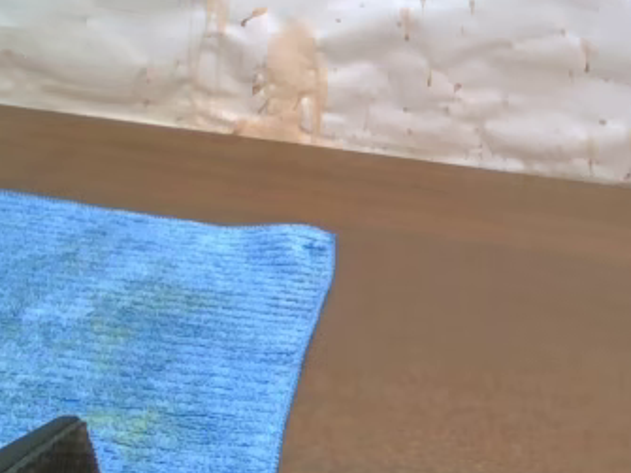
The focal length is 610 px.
For the spot at pixel x=204, y=193 and the spot at pixel x=74, y=413, which is farther from the camera? Answer in a sentence.
Of the spot at pixel x=204, y=193 and the spot at pixel x=74, y=413, the one sitting further away is the spot at pixel x=204, y=193.

quick check: the spot at pixel x=21, y=213 or the spot at pixel x=535, y=204 closer to cam? Answer in a sentence.
The spot at pixel x=21, y=213 and the spot at pixel x=535, y=204 differ in depth, and the closer of them is the spot at pixel x=21, y=213.

How far into the scene is the spot at pixel x=108, y=234, counting from the camera in inches? Roughly is fine. Answer in a sentence.
The distance from the camera to the spot at pixel x=108, y=234 is 18 inches.

How far away from the viewer does the spot at pixel x=630, y=155 sit in inches? Roughly is fine. Answer in a sentence.
In camera coordinates, the spot at pixel x=630, y=155 has a depth of 23 inches.

Does the spot at pixel x=592, y=215 fall at a range of less than 40 inches from the camera? Return a boolean.
True

